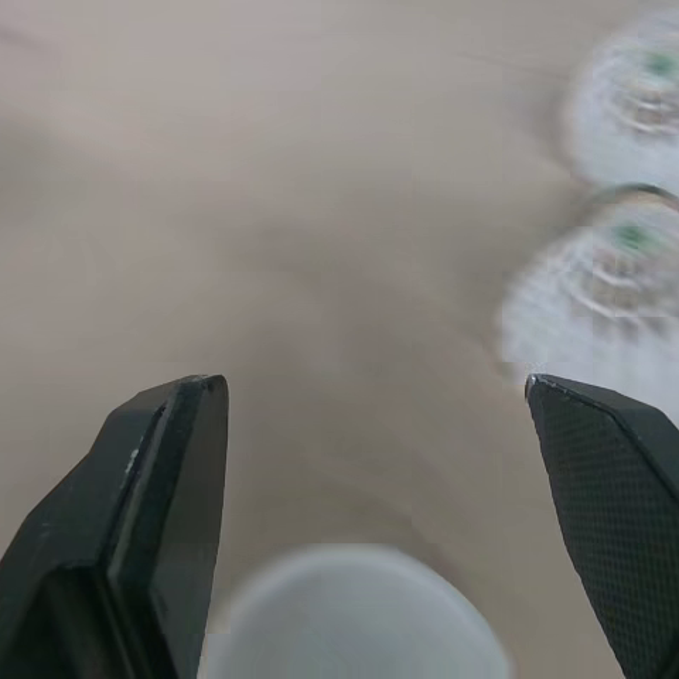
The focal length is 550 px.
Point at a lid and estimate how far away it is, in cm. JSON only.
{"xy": [357, 616], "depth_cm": 11.0}
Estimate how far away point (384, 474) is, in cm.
13.0
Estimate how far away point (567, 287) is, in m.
0.162
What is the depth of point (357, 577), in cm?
11.3
